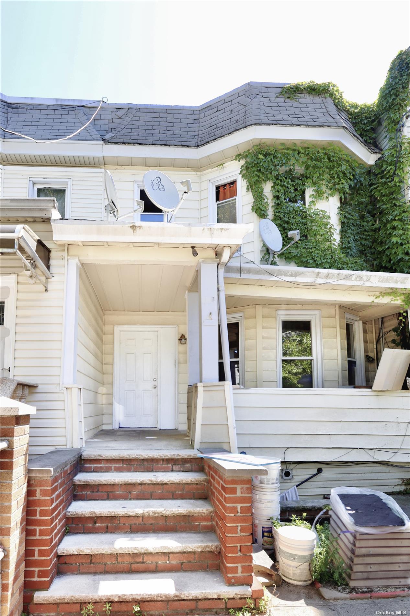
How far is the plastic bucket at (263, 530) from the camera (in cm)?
473.8
